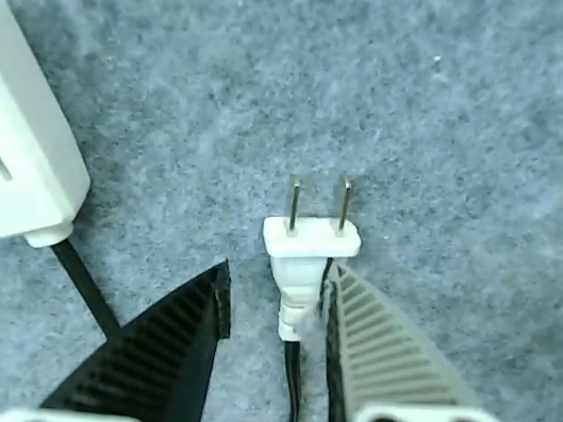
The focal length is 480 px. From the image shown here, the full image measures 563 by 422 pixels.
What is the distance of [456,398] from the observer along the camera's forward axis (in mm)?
81

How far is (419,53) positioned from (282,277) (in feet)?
0.200

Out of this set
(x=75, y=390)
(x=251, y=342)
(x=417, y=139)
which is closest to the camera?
(x=75, y=390)

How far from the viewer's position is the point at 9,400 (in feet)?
0.505

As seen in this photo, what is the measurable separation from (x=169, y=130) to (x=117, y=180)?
0.74 inches

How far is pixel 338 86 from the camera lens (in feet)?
0.331

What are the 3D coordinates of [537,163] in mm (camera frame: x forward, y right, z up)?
(113, 59, 11)

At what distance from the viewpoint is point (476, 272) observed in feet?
0.429

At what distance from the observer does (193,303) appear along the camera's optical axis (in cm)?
11.1

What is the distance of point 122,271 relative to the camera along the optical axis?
0.414 ft

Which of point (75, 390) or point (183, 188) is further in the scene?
point (183, 188)

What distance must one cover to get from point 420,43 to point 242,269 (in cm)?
6.9

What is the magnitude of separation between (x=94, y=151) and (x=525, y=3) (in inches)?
3.67

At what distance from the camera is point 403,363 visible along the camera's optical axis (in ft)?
0.293

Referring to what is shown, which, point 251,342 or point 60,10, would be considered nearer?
point 60,10

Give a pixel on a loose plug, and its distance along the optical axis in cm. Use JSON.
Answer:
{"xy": [311, 239], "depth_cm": 11.7}

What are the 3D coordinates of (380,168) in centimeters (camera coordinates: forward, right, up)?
(11.2, 2.3, 1.0)

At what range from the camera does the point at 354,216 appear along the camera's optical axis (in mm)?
119
